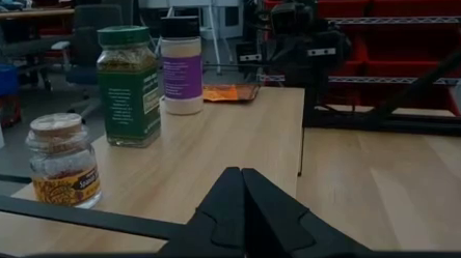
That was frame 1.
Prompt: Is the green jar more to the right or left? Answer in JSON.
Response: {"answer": "left"}

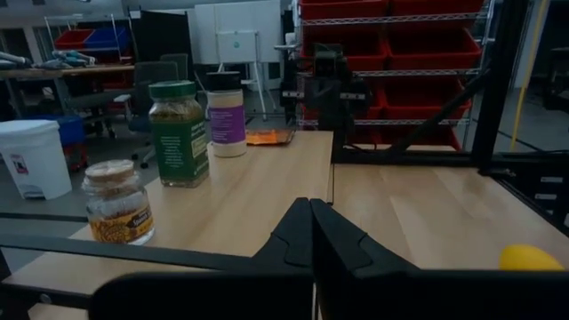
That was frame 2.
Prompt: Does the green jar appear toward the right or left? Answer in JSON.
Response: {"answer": "left"}

